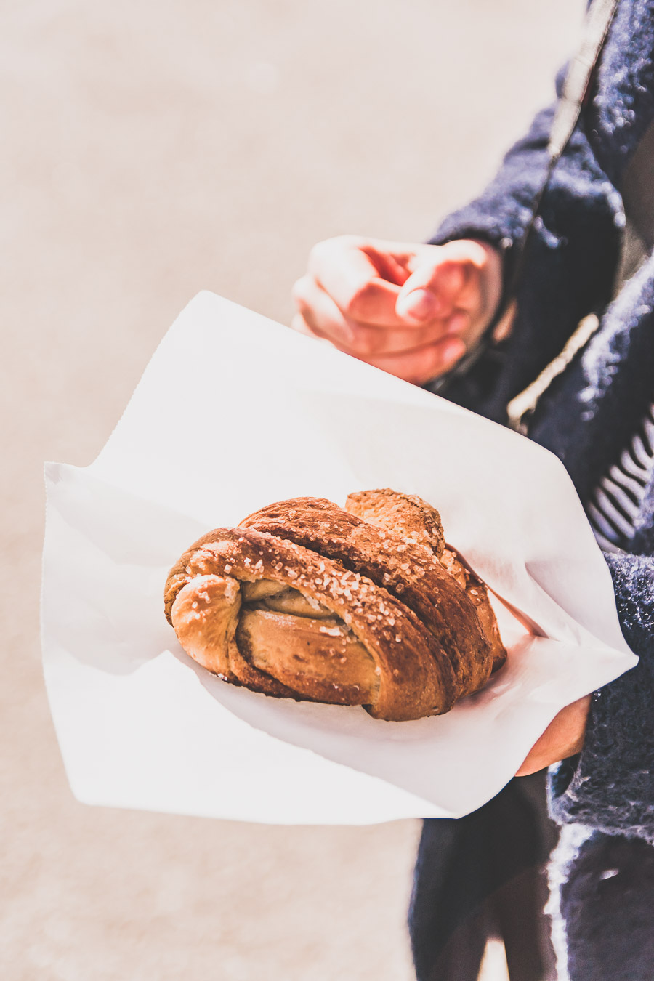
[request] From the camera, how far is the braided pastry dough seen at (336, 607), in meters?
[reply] 0.404
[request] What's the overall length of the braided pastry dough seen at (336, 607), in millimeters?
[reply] 120
